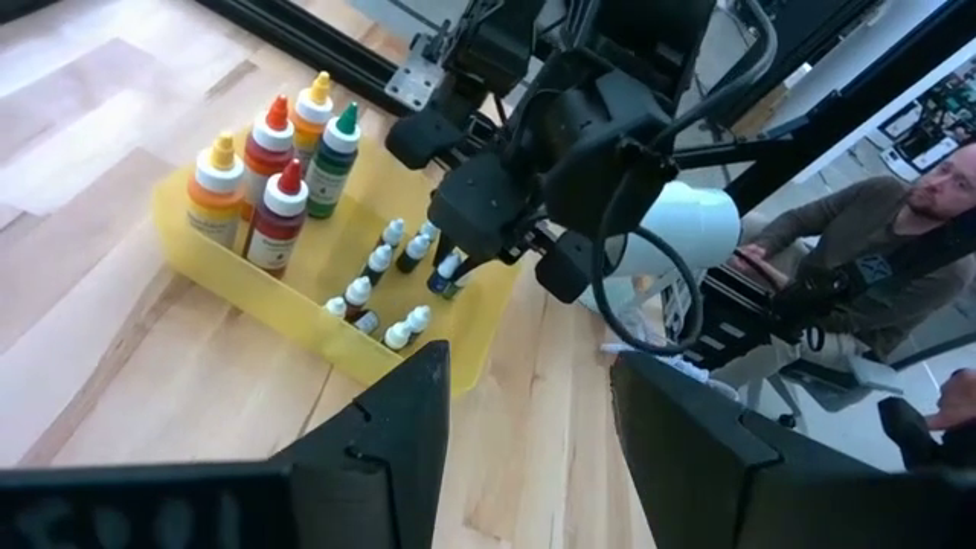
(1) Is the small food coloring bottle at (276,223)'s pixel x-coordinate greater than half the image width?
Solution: no
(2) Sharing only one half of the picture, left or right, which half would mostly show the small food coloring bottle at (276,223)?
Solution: left
